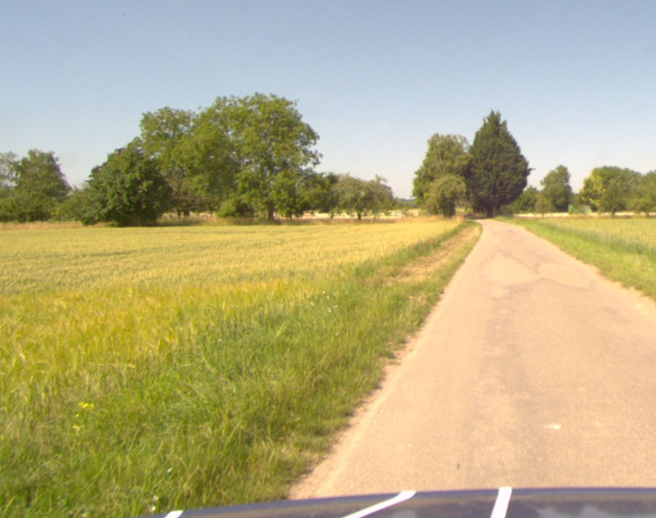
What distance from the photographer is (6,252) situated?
29.6 m

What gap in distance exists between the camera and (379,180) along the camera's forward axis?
63936 mm

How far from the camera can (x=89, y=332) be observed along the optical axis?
326 inches

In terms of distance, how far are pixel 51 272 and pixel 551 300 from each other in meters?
14.3

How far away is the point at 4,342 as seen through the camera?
9021 millimetres

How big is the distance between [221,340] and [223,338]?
4 centimetres

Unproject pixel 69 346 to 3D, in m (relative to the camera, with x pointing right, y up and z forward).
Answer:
(-2.82, -0.99, 7.92)

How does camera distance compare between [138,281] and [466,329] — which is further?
[138,281]

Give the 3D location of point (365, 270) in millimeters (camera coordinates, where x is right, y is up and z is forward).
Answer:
(937, -273, 13001)

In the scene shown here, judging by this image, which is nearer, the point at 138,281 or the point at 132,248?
the point at 138,281

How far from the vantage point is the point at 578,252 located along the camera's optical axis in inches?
706

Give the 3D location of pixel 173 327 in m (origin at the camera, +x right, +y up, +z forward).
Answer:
(-1.65, -0.77, 7.46)

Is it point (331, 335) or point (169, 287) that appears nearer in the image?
point (331, 335)

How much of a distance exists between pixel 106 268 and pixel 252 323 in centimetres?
1231

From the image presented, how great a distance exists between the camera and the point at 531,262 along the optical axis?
1595 centimetres

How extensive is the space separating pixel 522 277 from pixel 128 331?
28.3 ft

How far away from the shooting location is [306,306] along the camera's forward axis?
28.8 feet

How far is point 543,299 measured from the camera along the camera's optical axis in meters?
9.46

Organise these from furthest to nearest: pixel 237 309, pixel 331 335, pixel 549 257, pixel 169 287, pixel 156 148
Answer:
pixel 156 148 → pixel 549 257 → pixel 169 287 → pixel 237 309 → pixel 331 335

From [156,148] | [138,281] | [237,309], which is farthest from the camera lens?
[156,148]

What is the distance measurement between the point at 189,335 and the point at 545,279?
8245mm

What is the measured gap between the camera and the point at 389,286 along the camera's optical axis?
1174cm

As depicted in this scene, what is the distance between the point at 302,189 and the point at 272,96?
1103cm
